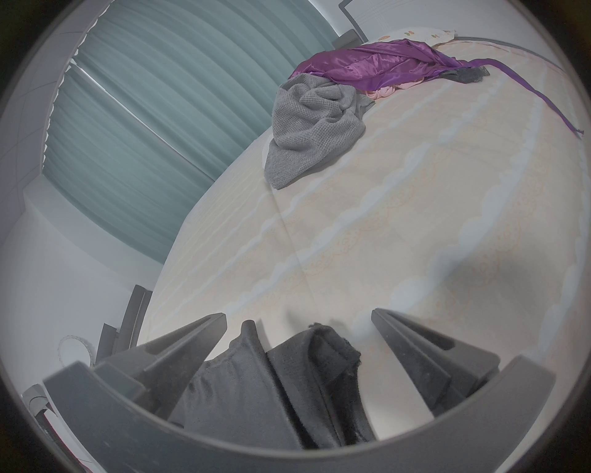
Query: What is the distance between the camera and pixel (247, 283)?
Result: Along the camera's viewing axis, pixel (247, 283) is 17.7 cm out.
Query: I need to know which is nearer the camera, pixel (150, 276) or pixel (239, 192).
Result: Comparing pixel (150, 276) and pixel (239, 192), the smaller distance from the camera belongs to pixel (239, 192).
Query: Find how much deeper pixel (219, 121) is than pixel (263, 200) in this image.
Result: With pixel (263, 200) set to zero depth, pixel (219, 121) sits at 81.4 cm.
